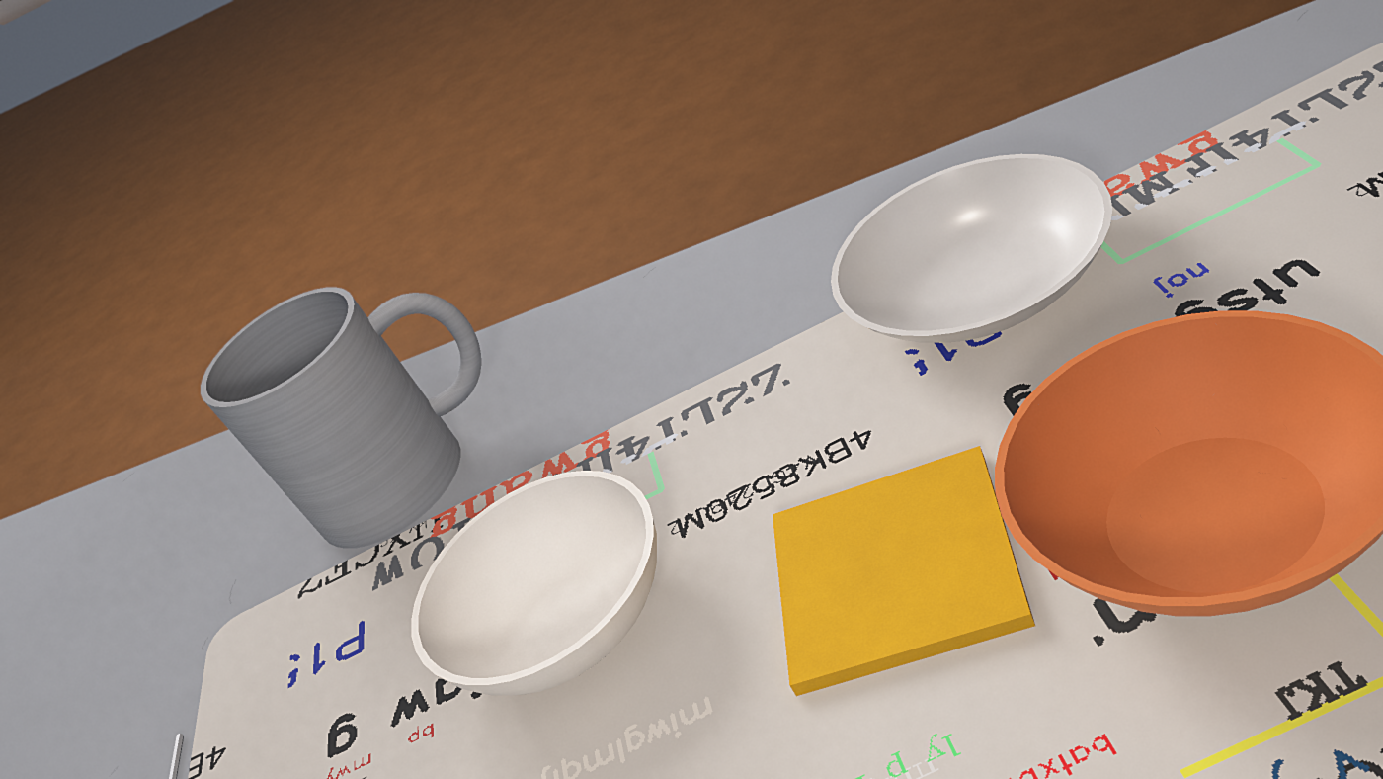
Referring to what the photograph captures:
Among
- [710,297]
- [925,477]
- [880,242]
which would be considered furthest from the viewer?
[710,297]

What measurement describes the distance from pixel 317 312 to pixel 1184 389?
0.384 metres

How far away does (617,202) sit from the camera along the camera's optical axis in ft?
7.599

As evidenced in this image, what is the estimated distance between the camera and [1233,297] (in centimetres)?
47.8

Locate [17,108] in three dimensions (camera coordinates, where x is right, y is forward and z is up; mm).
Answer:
(-2656, 5069, 1107)

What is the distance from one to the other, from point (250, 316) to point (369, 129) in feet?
2.399

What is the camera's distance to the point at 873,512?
1.524 ft

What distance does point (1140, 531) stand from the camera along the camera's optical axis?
1.351ft

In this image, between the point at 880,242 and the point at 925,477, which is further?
the point at 880,242

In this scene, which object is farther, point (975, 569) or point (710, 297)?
point (710, 297)

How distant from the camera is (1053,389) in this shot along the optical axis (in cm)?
43.4

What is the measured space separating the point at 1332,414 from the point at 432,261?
7.169 ft

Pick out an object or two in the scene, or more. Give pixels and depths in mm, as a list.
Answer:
- tile (896, 572): 439 mm

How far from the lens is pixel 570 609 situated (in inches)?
19.57

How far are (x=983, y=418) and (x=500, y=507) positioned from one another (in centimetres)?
19.4

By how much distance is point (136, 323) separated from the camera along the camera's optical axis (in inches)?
112.38

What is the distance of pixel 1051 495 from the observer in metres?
0.421

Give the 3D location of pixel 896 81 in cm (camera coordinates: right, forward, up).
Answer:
(35.3, 221.3, 52.9)
